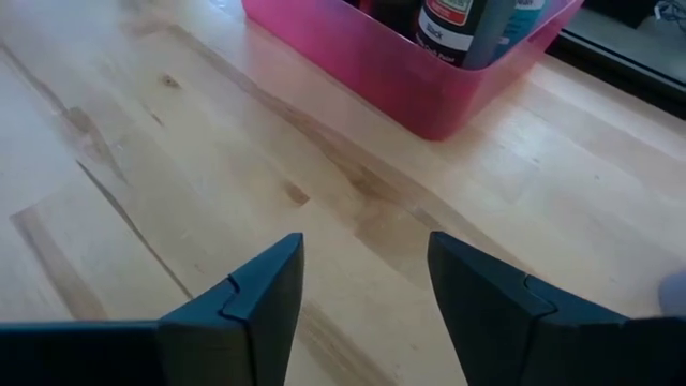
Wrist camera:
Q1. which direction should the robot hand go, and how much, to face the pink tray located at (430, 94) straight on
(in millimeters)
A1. Right: 45mm, up: 34mm.

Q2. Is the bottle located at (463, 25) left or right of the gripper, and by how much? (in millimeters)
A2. Right: 55mm.

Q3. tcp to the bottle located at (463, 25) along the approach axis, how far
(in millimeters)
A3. Approx. 110mm.

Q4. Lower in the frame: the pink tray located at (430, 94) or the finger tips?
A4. The finger tips.

